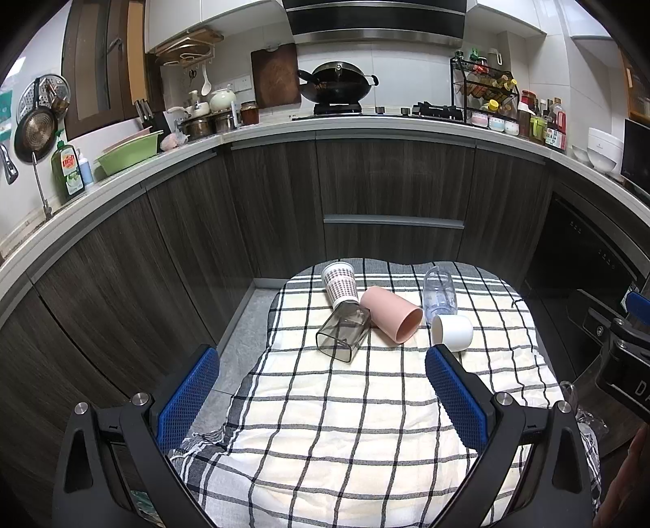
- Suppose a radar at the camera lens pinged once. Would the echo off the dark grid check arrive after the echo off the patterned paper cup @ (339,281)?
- No
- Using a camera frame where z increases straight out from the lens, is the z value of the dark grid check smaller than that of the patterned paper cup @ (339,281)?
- Yes
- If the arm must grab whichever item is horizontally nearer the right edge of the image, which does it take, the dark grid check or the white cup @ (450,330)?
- The white cup
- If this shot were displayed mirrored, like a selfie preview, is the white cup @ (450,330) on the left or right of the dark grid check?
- Left
